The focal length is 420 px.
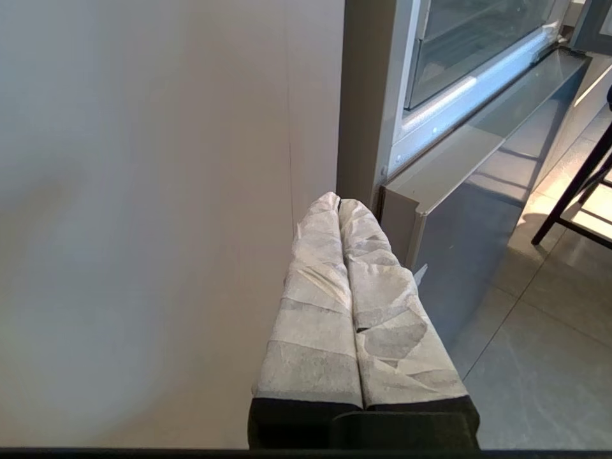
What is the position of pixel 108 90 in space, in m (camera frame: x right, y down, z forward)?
(-0.101, -0.071, 0.210)

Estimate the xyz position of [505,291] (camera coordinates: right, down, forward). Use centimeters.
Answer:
(62.6, 19.4, 131.2)

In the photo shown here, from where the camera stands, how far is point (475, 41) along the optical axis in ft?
1.703

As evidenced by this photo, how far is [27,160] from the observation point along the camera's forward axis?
0.197 meters

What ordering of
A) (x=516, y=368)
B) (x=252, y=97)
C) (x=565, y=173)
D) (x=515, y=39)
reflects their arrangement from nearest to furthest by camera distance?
1. (x=252, y=97)
2. (x=515, y=39)
3. (x=516, y=368)
4. (x=565, y=173)

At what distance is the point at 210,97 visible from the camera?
0.260m

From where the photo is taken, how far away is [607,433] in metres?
1.011

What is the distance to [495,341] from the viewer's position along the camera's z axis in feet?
3.902

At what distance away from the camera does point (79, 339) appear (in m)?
0.269

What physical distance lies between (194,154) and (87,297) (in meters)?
0.113

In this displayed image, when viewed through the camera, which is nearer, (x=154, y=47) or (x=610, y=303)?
(x=154, y=47)

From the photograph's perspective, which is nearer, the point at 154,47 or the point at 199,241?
the point at 154,47

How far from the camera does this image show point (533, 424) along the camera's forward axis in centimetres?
102.8

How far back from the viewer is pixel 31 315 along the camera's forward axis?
0.235 m

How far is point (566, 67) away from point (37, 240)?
82.5 cm

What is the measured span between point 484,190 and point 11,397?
555 millimetres

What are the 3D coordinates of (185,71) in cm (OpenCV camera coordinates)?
(-7.0, -9.1, 23.9)

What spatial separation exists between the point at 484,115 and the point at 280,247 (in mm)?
370

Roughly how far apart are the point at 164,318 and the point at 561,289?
1357 mm

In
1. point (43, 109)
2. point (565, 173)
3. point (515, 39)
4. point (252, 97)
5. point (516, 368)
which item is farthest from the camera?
point (565, 173)

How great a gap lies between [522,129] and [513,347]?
0.809 meters

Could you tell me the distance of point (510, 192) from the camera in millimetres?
746

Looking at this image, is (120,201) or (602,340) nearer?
(120,201)
